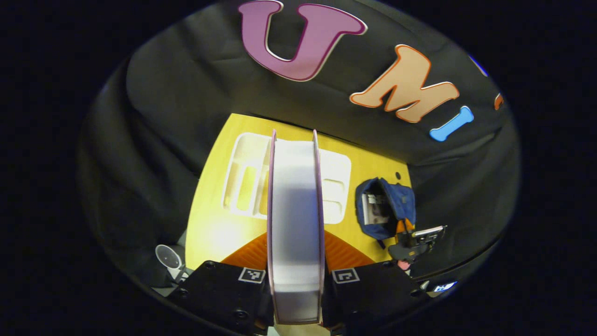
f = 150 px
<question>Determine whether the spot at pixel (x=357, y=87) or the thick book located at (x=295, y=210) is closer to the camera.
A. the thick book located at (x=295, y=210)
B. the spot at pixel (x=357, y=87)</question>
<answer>A. the thick book located at (x=295, y=210)</answer>
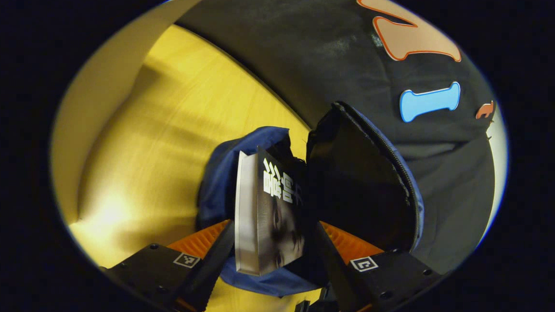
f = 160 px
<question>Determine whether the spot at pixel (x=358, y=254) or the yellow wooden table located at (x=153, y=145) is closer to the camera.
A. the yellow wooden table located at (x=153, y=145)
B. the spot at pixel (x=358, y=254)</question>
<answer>B. the spot at pixel (x=358, y=254)</answer>
